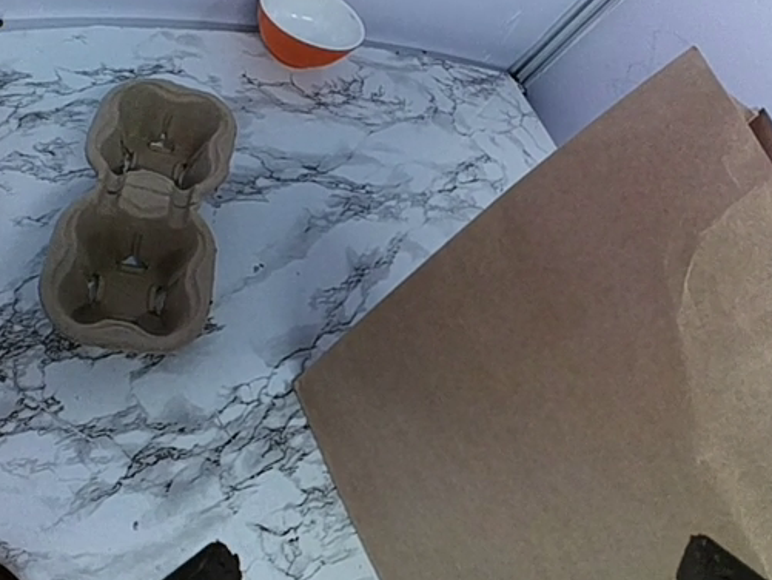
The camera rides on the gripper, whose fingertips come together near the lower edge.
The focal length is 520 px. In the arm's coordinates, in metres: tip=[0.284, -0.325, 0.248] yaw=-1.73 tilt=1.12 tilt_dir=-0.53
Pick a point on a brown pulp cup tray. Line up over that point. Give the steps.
Brown pulp cup tray: at (127, 283)
Where the gripper would land: (218, 575)
Error right in the image ≈ -0.095 m
Error up in the image ≈ 0.168 m
Image right, in the arm's axes = (cos(yaw), sin(yaw)) = (cos(-1.73), sin(-1.73)) = (-0.159, -0.987)
Image up, in the arm's axes = (-sin(yaw), cos(yaw)) = (0.987, -0.159)
Move = error right * image right + error up * image up = -0.095 * (-0.159, -0.987) + 0.168 * (0.987, -0.159) = (0.181, 0.067) m
New position = tip + move = (0.284, -0.325) + (0.181, 0.067) = (0.465, -0.258) m
Length of the move = sqrt(0.181^2 + 0.067^2) = 0.193 m
Lined up before moving (within 0.02 m)? 0.193 >= 0.02, so no
